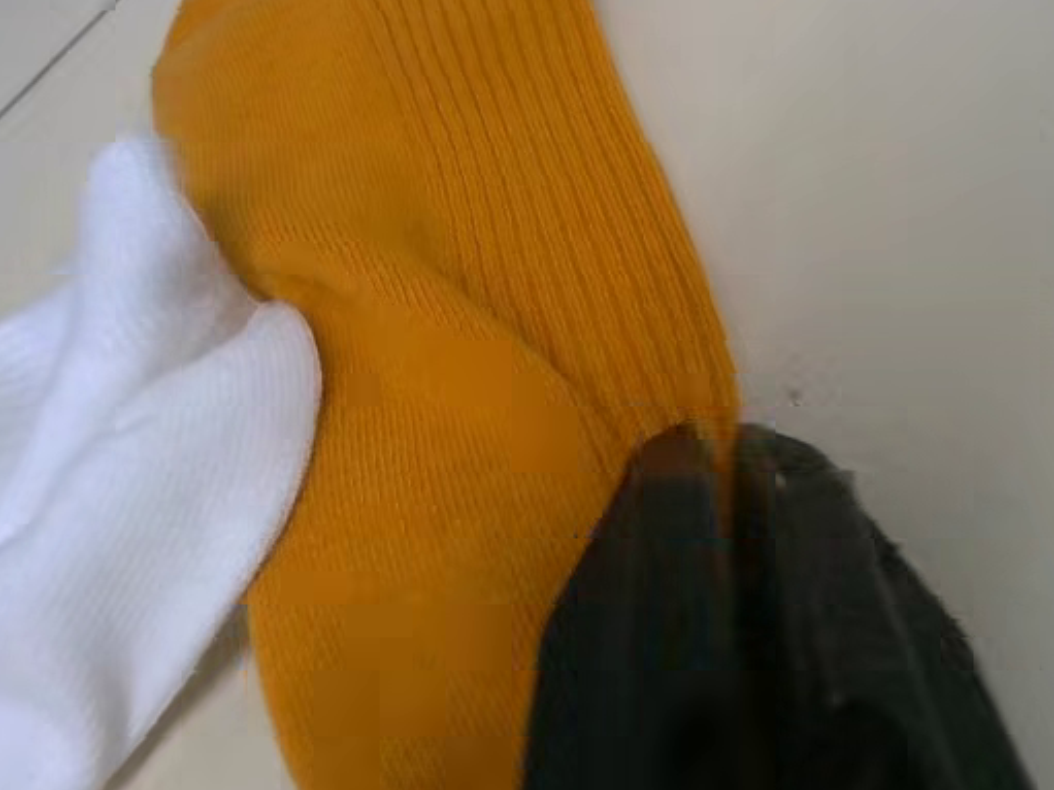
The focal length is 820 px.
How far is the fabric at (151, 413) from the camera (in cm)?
10.7
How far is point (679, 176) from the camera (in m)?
0.113
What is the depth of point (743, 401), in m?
0.098
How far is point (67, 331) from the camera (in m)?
0.109
